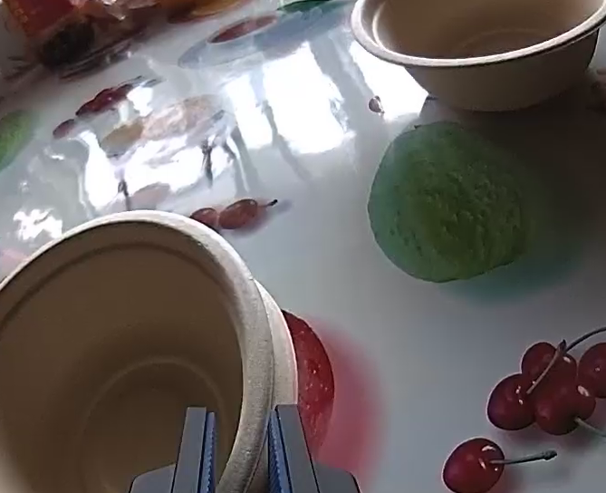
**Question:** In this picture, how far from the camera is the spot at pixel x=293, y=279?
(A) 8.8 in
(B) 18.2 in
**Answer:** A

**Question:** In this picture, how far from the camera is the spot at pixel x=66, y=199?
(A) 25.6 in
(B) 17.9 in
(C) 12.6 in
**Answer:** C

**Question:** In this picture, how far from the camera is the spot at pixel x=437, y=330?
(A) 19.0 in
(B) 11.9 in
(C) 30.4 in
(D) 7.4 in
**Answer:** D

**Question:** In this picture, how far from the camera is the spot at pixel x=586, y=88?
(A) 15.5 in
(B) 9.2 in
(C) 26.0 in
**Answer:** B

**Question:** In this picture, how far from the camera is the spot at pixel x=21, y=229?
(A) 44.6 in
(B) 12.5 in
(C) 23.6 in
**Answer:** B

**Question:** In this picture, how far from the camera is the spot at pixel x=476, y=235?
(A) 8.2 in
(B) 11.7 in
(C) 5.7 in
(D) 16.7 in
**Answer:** A

